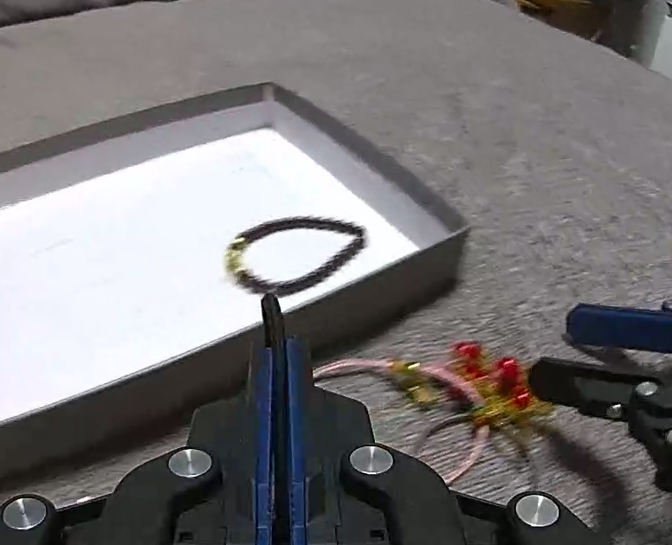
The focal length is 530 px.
Checking: how far is the spot at (333, 19) from my camera right now? Answer: 62.4 cm.
So how far away from us is the spot at (113, 298) in this picture? Answer: 24.0 cm.
Would you say the spot at (354, 195) sits under 20 cm away from the camera? (yes/no) Answer: No.
Could you tell me how far apart the spot at (147, 206) and the spot at (354, 195) really are? Answer: 12.2 cm.
Which is more close to camera, the spot at (147, 206) or the spot at (634, 58)? Answer: The spot at (147, 206).
